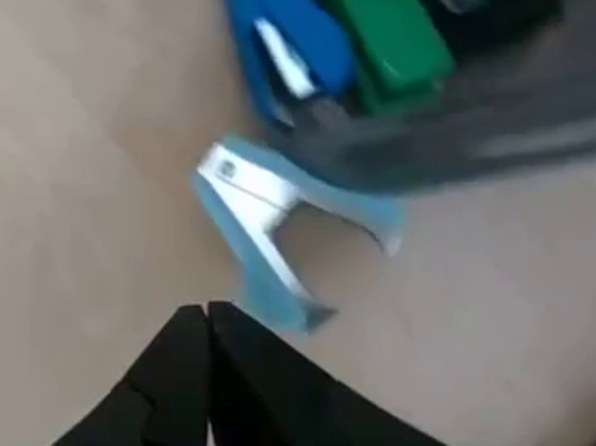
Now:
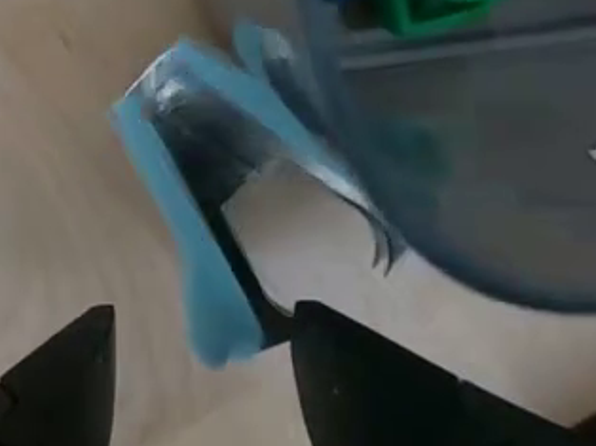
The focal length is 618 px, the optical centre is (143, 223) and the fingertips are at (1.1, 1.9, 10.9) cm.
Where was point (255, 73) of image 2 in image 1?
[279, 146]
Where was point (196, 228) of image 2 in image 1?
[251, 254]
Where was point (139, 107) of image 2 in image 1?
[207, 175]
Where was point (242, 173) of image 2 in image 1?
[279, 217]
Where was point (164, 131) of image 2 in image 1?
[223, 189]
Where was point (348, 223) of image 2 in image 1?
[360, 247]
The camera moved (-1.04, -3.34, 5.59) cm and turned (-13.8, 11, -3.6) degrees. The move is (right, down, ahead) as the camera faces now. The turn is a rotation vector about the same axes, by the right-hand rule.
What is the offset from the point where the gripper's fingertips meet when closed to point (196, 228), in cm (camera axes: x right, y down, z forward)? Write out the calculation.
In image 1: (251, 254)
Lens distortion: small
Without the rotation = (251, 254) rotated by (13.8, -11, 3.6) degrees = (134, 107)
Disparity in y = 107 - 228 = -121 px
Pixels from centre = 107 - 223 = -116 px
Depth = (focal length * move down - pixels from centre * move ahead) / disparity = (618 * (-3.34) - (-116) * 5.59) / (-121) = (-2064.12 - (-648.44)) / (-121) = -1415.68 / (-121) = 11.7 cm
Right of the camera = (x - centre x) * depth / focal length = (196 - 143) * 11.7 / 618 = 1.0 cm
Down from the camera = (y - centre y) * depth / focal length = (228 - 223) * 11.7 / 618 = 0.1 cm
Offset = (right, down, depth) - fingertips = (1.0, 0.1, 11.7) - (1.1, 1.9, 10.9) = (-0.1, -1.8, 0.8) cm
Would closing now pinch that exact spot? maybe
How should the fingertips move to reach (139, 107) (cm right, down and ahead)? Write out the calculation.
In image 1: (207, 175)
Lens distortion: small
Without the rotation = (207, 175) rotated by (13.8, -11, 3.6) degrees = (96, 20)
Disparity in y = 20 - 107 = -87 px
Pixels from centre = 20 - 223 = -203 px
Depth = (focal length * move down - pixels from centre * move ahead) / disparity = (618 * (-3.34) - (-203) * 5.59) / (-87) = (-2064.12 - (-1134.77)) / (-87) = -929.35 / (-87) = 10.7 cm
Right of the camera = (x - centre x) * depth / focal length = (139 - 143) * 10.7 / 618 = -0.1 cm
Down from the camera = (y - centre y) * depth / focal length = (107 - 223) * 10.7 / 618 = -2.0 cm
Offset = (right, down, depth) - fingertips = (-0.1, -2.0, 10.7) - (1.1, 1.9, 10.9) = (-1.2, -3.9, -0.2) cm
Would closing now pinch that exact spot? no
